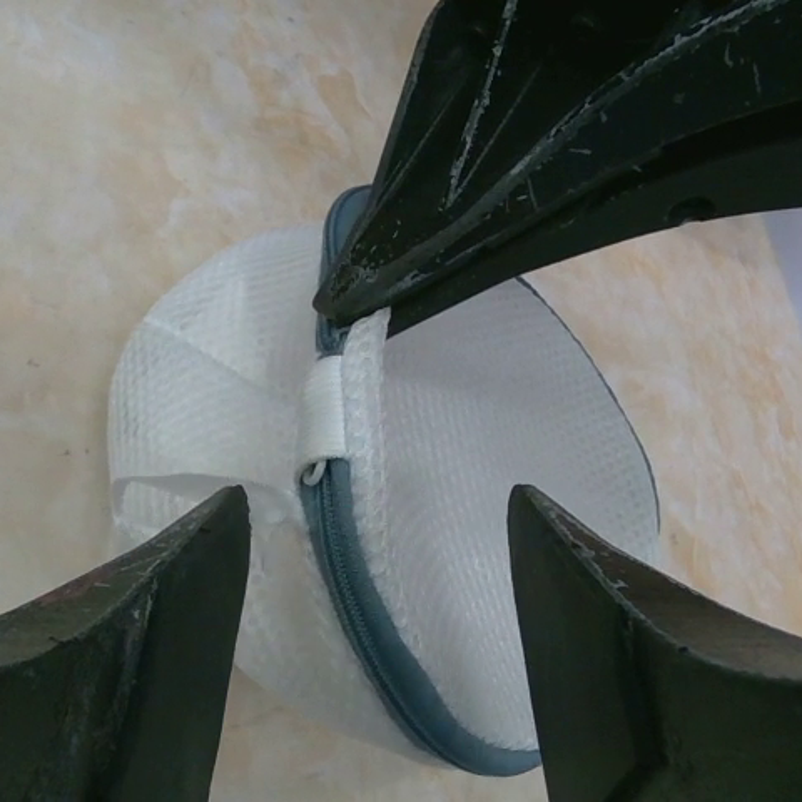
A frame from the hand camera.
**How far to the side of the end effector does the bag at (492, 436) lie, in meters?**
Right 0.032 meters

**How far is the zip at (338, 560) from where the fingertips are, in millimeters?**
14 millimeters

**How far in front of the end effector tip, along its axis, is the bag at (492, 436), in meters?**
0.053 meters

